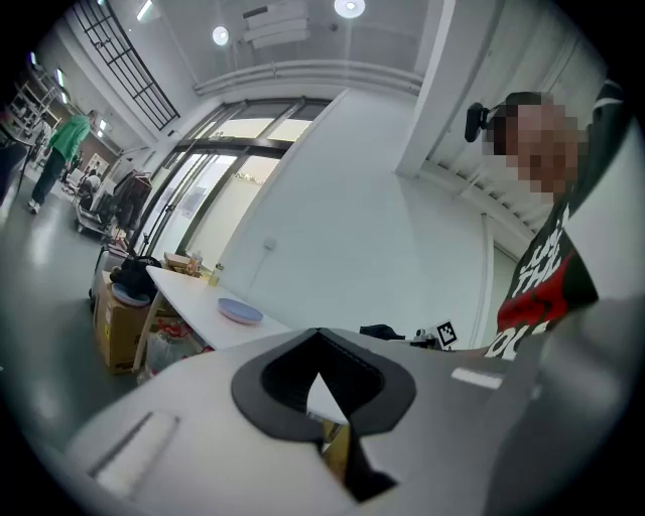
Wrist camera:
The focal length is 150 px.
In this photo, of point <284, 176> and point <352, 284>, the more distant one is point <284, 176>.
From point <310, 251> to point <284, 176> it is 83.9 cm.
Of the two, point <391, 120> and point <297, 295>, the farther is point <391, 120>.
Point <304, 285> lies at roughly 112.1 cm from the camera.
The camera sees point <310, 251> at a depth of 119.1 cm.
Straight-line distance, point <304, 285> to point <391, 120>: 247.1 cm.
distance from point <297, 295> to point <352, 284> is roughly 41.2 cm
